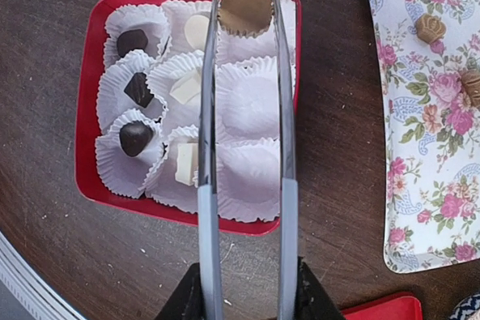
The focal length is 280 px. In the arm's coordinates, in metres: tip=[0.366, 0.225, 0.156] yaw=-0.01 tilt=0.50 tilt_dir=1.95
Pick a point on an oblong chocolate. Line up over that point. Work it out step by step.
Oblong chocolate: pixel (136, 134)
Spot straight below the gripper: (280, 200)
Error right in the image ≈ -0.130 m
Error up in the image ≈ 0.057 m
Image right, in the arm's axes = (cos(yaw), sin(yaw)) = (cos(-0.01), sin(-0.01)) = (1.000, -0.010)
Image up, in the arm's axes = (-sin(yaw), cos(yaw)) = (0.010, 1.000)
Move = error right × image right + error up × image up = -0.130 × (1.000, -0.010) + 0.057 × (0.010, 1.000) = (-0.129, 0.058) m
New position = tip + move = (0.366, 0.225) + (-0.129, 0.058) = (0.237, 0.283) m
Length of the move = √((-0.129)² + 0.058²) = 0.141 m
Lined up before moving (within 0.02 m)? 0.141 ≥ 0.02, so no
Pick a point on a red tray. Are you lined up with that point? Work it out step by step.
Red tray: pixel (400, 308)
Spot straight below the gripper: (280, 200)
Error right in the image ≈ 0.124 m
Error up in the image ≈ -0.124 m
Image right, in the arm's axes = (cos(yaw), sin(yaw)) = (cos(-0.01), sin(-0.01)) = (1.000, -0.010)
Image up, in the arm's axes = (-sin(yaw), cos(yaw)) = (0.010, 1.000)
Move = error right × image right + error up × image up = 0.124 × (1.000, -0.010) + (-0.124) × (0.010, 1.000) = (0.123, -0.125) m
New position = tip + move = (0.366, 0.225) + (0.123, -0.125) = (0.489, 0.100) m
Length of the move = √(0.123² + (-0.125)²) = 0.175 m
Lined up (within 0.02 m)? 0.175 ≥ 0.02, so no
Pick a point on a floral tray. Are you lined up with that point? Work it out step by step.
Floral tray: pixel (443, 141)
Spot straight below the gripper: (280, 200)
Error right in the image ≈ 0.149 m
Error up in the image ≈ 0.044 m
Image right, in the arm's axes = (cos(yaw), sin(yaw)) = (cos(-0.01), sin(-0.01)) = (1.000, -0.010)
Image up, in the arm's axes = (-sin(yaw), cos(yaw)) = (0.010, 1.000)
Move = error right × image right + error up × image up = 0.149 × (1.000, -0.010) + 0.044 × (0.010, 1.000) = (0.149, 0.043) m
New position = tip + move = (0.366, 0.225) + (0.149, 0.043) = (0.515, 0.268) m
Length of the move = √(0.149² + 0.043²) = 0.155 m
Lined up (within 0.02 m)? 0.155 ≥ 0.02, so no
